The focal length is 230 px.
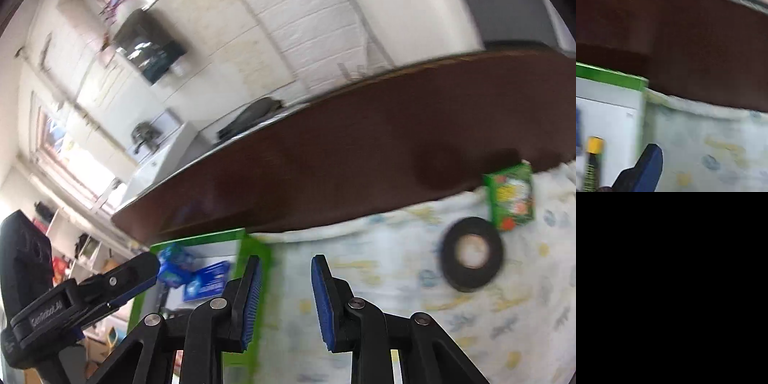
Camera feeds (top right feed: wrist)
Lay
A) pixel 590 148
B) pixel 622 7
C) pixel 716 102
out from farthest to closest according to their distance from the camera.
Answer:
pixel 716 102, pixel 590 148, pixel 622 7

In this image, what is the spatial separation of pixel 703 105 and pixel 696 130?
3.3cm

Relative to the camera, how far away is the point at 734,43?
0.199 metres

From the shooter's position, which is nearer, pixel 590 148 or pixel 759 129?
pixel 590 148

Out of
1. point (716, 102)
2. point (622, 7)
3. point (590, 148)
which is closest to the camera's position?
point (622, 7)

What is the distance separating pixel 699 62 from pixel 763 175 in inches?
6.69

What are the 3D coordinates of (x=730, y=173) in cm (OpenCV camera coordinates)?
(6.8, 9.6, 25.5)

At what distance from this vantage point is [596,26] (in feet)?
0.630

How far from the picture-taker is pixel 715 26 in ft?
0.604

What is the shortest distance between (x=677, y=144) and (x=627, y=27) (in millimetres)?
142

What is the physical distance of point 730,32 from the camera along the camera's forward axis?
0.615 feet

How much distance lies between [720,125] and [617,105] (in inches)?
5.24

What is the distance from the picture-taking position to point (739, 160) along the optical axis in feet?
0.874

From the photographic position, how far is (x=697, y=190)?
23.7 centimetres

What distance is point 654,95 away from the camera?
270 millimetres

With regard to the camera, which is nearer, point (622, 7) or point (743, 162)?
point (622, 7)

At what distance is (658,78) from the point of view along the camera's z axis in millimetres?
253

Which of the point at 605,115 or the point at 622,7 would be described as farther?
the point at 605,115

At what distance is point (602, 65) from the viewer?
0.784ft

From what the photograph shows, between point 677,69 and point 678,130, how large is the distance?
0.249 ft

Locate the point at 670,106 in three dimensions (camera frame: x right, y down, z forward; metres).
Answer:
(-0.002, 0.013, 0.276)

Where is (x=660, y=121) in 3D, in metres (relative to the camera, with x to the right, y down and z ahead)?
(-0.014, 0.030, 0.267)
